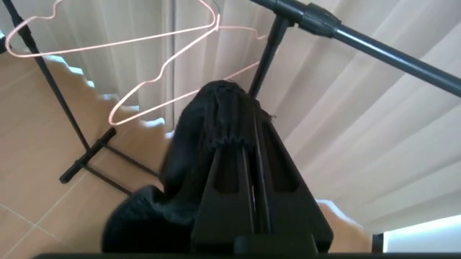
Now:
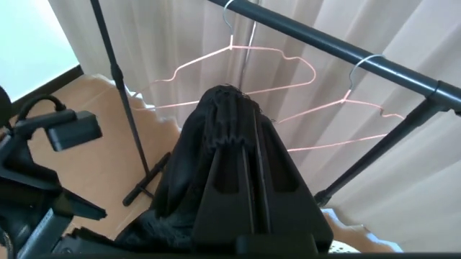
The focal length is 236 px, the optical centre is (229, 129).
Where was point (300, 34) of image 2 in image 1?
out of view
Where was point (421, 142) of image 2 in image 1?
[336, 97]
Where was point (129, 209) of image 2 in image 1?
[68, 186]
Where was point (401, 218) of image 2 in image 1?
[331, 175]
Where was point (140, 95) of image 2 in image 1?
[80, 70]
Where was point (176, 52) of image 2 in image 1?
[105, 15]
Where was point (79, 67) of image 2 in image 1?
[5, 39]
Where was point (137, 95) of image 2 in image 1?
[77, 70]
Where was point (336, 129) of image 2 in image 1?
[266, 91]
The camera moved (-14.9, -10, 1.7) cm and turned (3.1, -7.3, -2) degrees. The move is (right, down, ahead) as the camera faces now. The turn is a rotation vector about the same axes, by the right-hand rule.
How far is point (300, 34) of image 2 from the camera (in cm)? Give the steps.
Match in image 1: out of view, so can't triangulate
Estimated depth ≈ 33.2 cm
